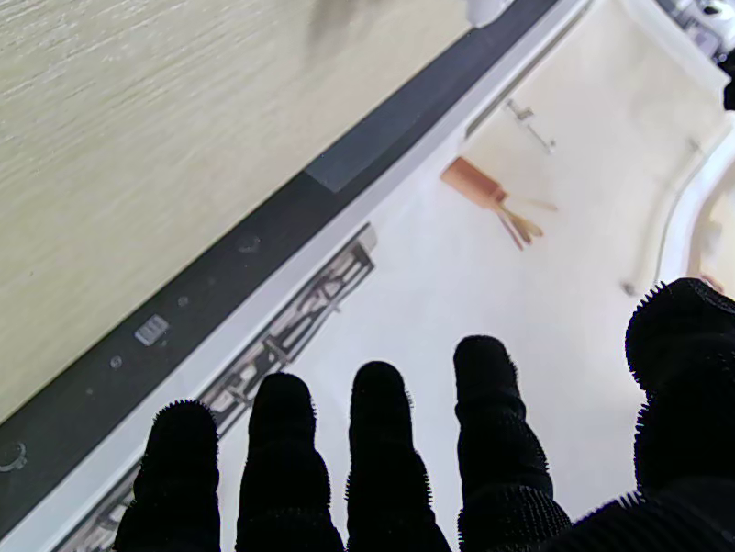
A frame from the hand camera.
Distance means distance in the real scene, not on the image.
- How far is pixel (369,59) away from pixel (253,368)?
- 30.2 centimeters
- Find the distance between pixel (339,280) and the camera.
- 53.1 centimeters
- I want to know how far pixel (142,321) is from the camera.
- 47.7 centimeters
- Which sits closer to the camera, pixel (137,184) or pixel (369,59), in this frame?
- pixel (137,184)
